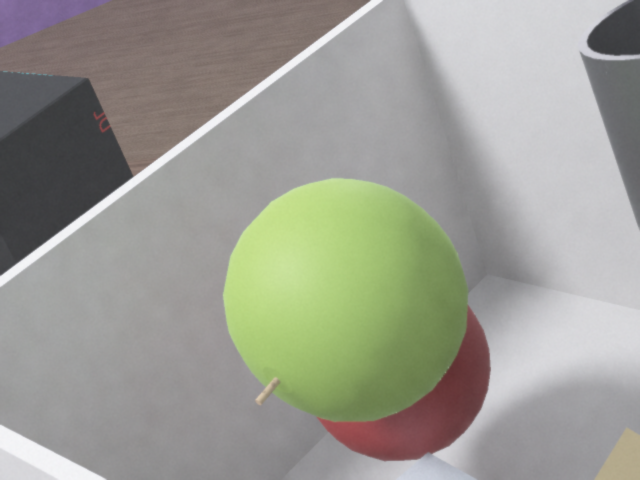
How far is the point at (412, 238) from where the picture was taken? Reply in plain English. The depth is 40.3 cm.
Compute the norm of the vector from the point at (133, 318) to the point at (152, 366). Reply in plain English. That's roughly 2.4 cm.
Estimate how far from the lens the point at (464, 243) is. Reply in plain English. I'd say 65.3 cm.
